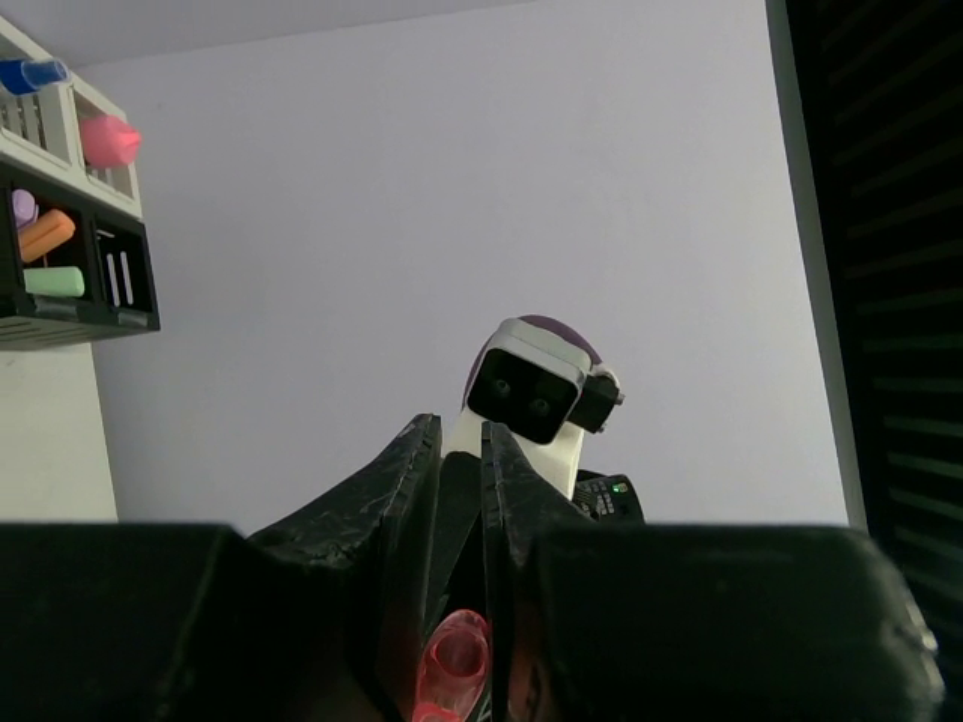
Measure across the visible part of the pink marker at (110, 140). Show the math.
Physical size ≈ 4.3 cm
Opposite edges: (110, 116), (110, 167)
Size in the image = 167 - 116 = 51 px
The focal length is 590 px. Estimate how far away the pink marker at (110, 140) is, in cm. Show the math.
Distance = focal length × physical size / size in the image = 590 × 4.3 / 51 = 49.7 cm
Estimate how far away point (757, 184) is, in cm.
73.5
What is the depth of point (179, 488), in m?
0.720
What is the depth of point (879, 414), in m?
2.347
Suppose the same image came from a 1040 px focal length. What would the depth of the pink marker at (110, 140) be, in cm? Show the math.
Distance = focal length × physical size / size in the image = 1040 × 4.3 / 51 = 87.7 cm
